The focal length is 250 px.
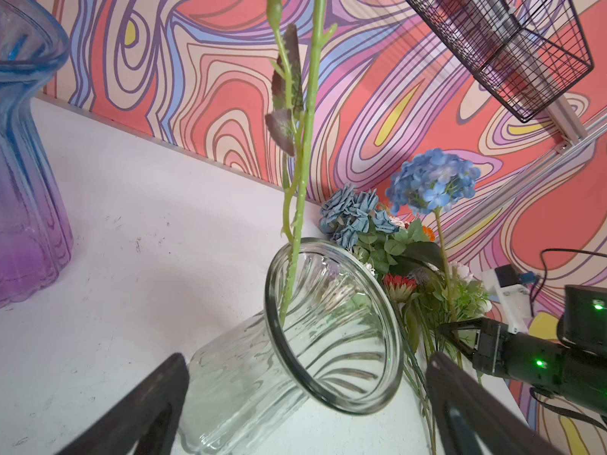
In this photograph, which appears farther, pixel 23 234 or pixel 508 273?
pixel 508 273

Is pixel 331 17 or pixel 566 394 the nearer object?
pixel 566 394

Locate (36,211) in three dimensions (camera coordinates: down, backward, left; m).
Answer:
(-0.012, -0.199, 0.206)

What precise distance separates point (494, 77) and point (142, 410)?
2.205 feet

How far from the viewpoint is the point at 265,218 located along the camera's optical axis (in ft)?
1.615

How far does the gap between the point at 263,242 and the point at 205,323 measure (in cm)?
16.9

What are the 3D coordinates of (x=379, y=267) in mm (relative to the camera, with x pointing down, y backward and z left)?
(70, -480, -144)

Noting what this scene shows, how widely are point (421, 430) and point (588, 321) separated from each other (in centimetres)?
26.6

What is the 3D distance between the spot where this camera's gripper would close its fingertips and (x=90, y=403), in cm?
24.5

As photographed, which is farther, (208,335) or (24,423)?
(208,335)

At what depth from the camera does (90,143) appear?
37.9 centimetres

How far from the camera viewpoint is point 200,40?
1.306 ft

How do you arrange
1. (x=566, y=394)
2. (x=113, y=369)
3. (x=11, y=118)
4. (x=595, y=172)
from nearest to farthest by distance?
(x=11, y=118), (x=113, y=369), (x=566, y=394), (x=595, y=172)

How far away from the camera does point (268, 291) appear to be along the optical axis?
5.39 inches

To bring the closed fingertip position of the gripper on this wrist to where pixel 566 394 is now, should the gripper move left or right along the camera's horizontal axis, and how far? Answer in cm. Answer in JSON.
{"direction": "right", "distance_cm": 29.6}

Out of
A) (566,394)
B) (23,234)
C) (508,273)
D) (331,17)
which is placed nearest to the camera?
(23,234)

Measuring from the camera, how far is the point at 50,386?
21.8 centimetres

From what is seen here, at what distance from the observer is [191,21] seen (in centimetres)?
38.1

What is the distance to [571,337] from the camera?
273mm

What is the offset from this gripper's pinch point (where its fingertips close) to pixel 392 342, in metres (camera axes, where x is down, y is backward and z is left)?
(0.019, -0.065, -0.055)

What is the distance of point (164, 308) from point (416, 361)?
417mm

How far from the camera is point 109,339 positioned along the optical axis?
0.257m

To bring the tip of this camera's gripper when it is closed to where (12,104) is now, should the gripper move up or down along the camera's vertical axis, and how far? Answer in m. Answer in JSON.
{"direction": "up", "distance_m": 0.113}

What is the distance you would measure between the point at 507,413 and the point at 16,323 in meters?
0.350

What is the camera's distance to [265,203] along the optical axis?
520 millimetres

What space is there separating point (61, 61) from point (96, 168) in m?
0.269

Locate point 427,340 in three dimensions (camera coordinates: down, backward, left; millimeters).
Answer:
(199, -480, -234)
